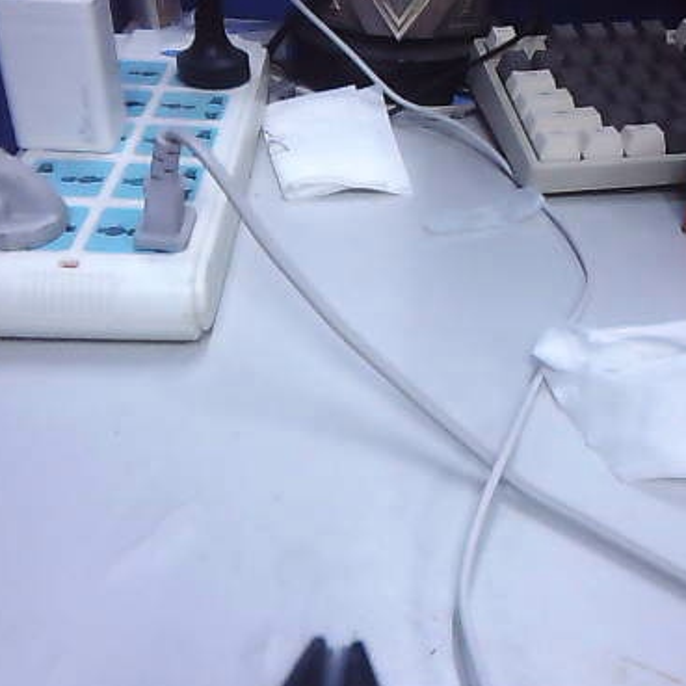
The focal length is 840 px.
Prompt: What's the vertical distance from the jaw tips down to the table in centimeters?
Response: 12.8 centimeters.

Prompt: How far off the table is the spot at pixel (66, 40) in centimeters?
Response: 8.5 centimeters.

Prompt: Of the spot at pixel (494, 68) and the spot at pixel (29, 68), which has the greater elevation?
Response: The spot at pixel (29, 68).

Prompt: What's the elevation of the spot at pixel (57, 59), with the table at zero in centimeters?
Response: 7.6 centimeters.

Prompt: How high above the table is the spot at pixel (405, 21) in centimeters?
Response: 5.0 centimeters.

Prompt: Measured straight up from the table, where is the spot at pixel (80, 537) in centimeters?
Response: 0.0 centimeters.

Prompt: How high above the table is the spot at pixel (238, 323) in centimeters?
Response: 0.0 centimeters.

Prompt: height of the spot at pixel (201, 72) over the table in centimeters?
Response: 3.9 centimeters.

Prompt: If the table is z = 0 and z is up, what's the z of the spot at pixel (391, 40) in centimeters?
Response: 3.9 centimeters.

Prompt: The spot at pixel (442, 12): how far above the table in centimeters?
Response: 5.5 centimeters.

